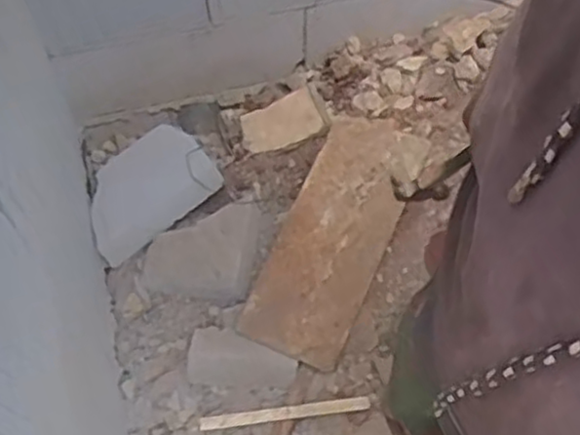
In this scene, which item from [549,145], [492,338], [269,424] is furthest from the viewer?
[269,424]

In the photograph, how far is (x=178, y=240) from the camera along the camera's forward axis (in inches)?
57.73

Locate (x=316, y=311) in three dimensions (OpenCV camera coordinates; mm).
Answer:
(49, 177, 1354)

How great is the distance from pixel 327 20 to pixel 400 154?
0.40 meters

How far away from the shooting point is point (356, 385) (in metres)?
1.33

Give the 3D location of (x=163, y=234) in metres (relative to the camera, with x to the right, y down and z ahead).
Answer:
(-0.268, 0.036, 1.526)

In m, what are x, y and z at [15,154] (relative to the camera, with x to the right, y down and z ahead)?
(-0.623, -0.142, 1.636)

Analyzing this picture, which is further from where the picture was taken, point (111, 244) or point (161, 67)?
point (161, 67)

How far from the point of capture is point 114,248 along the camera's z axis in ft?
4.87

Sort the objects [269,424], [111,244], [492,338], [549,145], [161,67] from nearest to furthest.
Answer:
[549,145] < [492,338] < [269,424] < [111,244] < [161,67]

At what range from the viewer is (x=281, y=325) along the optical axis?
1.35 m

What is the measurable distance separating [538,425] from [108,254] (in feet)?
4.18

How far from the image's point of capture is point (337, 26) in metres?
1.69

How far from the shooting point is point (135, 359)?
1.43 metres

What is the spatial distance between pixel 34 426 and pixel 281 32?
3.214 feet

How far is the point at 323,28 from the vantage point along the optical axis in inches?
66.02

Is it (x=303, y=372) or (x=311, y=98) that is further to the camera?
(x=311, y=98)

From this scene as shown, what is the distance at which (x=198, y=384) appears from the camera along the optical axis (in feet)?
4.44

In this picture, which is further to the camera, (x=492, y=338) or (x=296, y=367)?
(x=296, y=367)

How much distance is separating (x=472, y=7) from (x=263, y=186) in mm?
666

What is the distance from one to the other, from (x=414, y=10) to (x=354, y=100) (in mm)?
277

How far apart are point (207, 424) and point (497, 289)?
3.382 feet

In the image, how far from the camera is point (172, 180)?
1.49m
